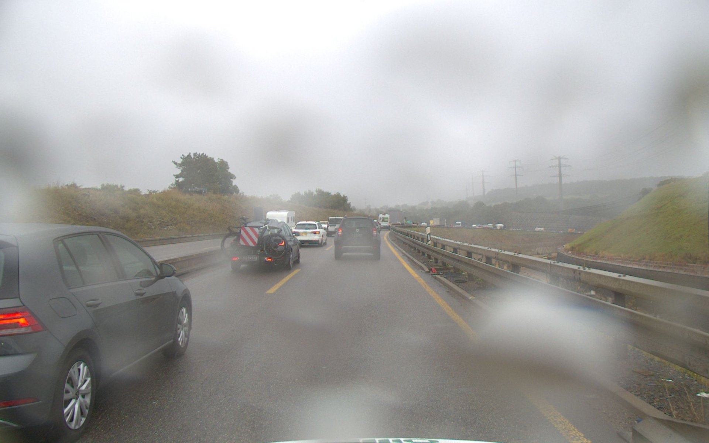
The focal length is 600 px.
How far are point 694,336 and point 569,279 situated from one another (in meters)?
3.41

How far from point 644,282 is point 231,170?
12403 millimetres

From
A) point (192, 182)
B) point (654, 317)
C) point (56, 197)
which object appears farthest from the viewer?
point (56, 197)

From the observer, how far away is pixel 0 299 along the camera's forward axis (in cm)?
321

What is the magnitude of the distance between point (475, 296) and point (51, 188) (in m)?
43.4

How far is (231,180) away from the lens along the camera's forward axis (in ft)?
53.6

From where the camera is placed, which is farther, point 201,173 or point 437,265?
point 437,265

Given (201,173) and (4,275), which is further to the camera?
(201,173)

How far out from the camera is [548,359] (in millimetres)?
6556

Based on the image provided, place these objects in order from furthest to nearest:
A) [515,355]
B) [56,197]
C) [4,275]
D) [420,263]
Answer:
[56,197]
[420,263]
[515,355]
[4,275]

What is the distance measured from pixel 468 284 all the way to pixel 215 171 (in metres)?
7.43

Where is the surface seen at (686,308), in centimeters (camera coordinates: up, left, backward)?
(-72, -272, -496)

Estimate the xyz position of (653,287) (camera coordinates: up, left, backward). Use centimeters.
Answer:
(-62, -272, -554)

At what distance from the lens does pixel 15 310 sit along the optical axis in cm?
328

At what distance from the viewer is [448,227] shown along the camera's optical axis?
65.9 ft

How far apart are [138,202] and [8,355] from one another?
61.2 meters

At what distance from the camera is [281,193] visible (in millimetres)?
16528

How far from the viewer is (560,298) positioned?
7.55 meters

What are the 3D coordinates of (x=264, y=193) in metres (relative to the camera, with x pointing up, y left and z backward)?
(0.64, 2.65, -16.53)

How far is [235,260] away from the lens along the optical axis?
16.2 meters

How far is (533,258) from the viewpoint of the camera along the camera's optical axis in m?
9.27

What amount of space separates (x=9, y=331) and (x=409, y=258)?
20.9 metres

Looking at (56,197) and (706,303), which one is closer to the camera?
(706,303)
